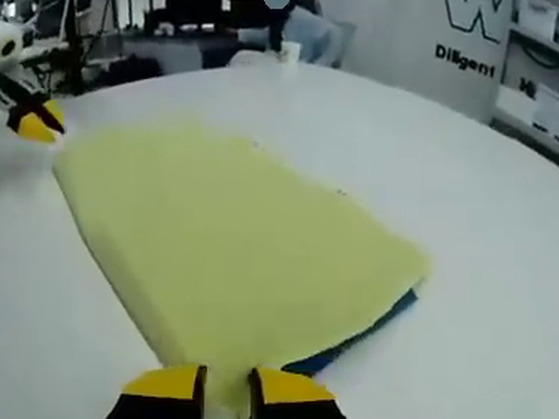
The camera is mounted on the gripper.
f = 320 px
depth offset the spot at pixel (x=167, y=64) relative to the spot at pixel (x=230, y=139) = 1915 mm.
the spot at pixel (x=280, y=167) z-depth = 342 mm.
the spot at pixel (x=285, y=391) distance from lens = 89 mm.
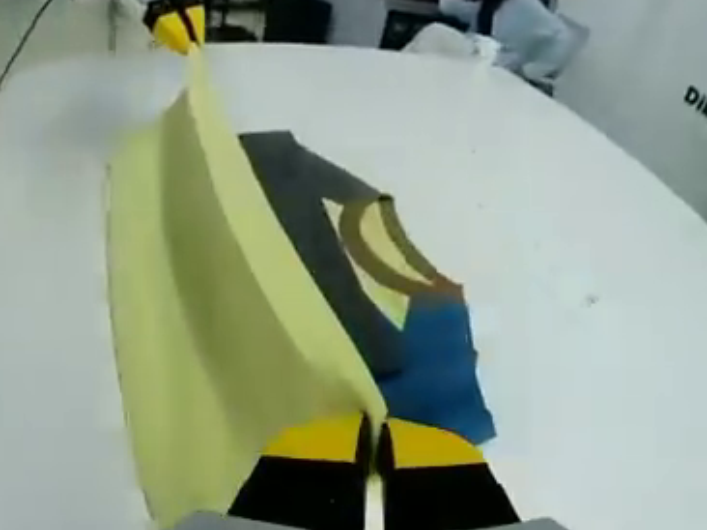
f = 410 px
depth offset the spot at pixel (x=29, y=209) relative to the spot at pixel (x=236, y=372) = 86 mm.
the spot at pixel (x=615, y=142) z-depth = 2070 mm.
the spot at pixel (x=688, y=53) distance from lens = 1507 mm.
